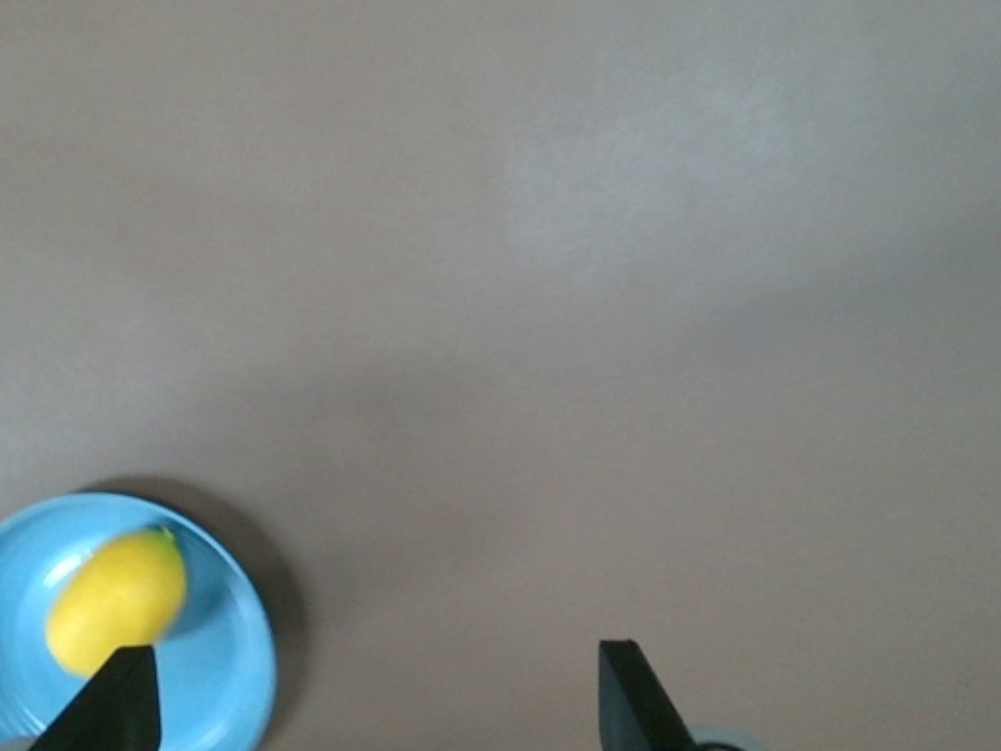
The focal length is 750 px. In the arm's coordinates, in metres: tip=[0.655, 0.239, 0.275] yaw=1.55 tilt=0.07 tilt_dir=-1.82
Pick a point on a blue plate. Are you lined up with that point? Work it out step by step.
Blue plate: at (6, 686)
Where the gripper would land: (440, 436)
Error right in the picture ≈ -0.263 m
Error up in the picture ≈ -0.151 m
Picture right, in the arm's axes = (cos(yaw), sin(yaw)) = (cos(1.55), sin(1.55)) = (0.021, 1.000)
Picture up, in the arm's axes = (-sin(yaw), cos(yaw)) = (-1.000, 0.021)
Move = error right · picture right + error up · picture up = -0.263 · (0.021, 1.000) + (-0.151) · (-1.000, 0.021) = (0.145, -0.266) m
Target = tip + move = (0.655, 0.239) + (0.145, -0.266) = (0.800, -0.027) m
Length of the move = √(0.145² + (-0.266)²) = 0.303 m
Lined up (within 0.02 m)? 0.303 ≥ 0.02, so no
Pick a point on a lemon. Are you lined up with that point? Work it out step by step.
Lemon: at (122, 599)
Where the gripper would land: (440, 436)
Error right in the picture ≈ -0.170 m
Error up in the picture ≈ -0.081 m
Picture right, in the arm's axes = (cos(yaw), sin(yaw)) = (cos(1.55), sin(1.55)) = (0.021, 1.000)
Picture up, in the arm's axes = (-sin(yaw), cos(yaw)) = (-1.000, 0.021)
Move = error right · picture right + error up · picture up = -0.170 · (0.021, 1.000) + (-0.081) · (-1.000, 0.021) = (0.077, -0.172) m
Target = tip + move = (0.655, 0.239) + (0.077, -0.172) = (0.732, 0.067) m
Length of the move = √(0.077² + (-0.172)²) = 0.188 m
Lined up (within 0.02 m)? 0.188 ≥ 0.02, so no
